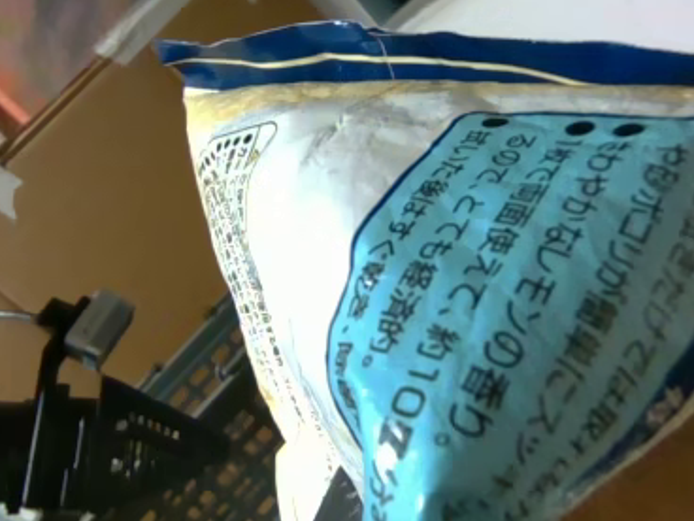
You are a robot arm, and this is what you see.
<question>camera to pixel (210,412) distance pls
Report lengths in centimetres. Just the number.</question>
<answer>50.7</answer>
<question>Which is farther out, pixel (42,478) or pixel (398,482)?</question>
<answer>pixel (42,478)</answer>
<question>What's the z-distance of pixel (506,10) from the camera in centimetres? Just the number.</question>
<answer>63.4</answer>
<question>Tell me the distance from the camera to pixel (159,436). Report lengths in centimetres. Just the number.</question>
<answer>34.1</answer>
